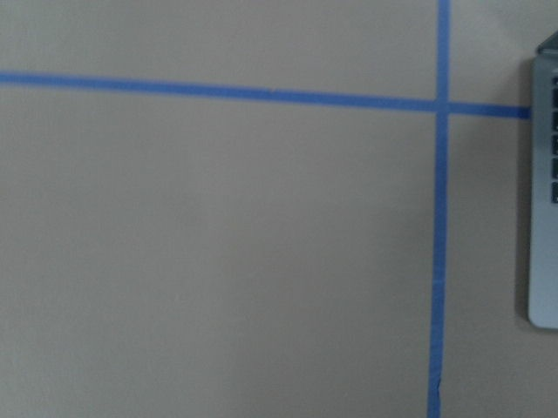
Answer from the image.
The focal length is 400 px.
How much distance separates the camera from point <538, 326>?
11.9 in.
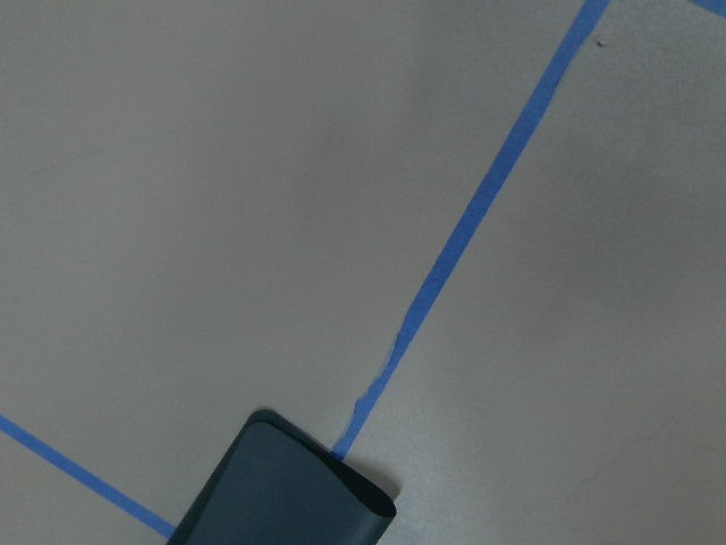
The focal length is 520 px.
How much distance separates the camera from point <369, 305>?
11.3 in.
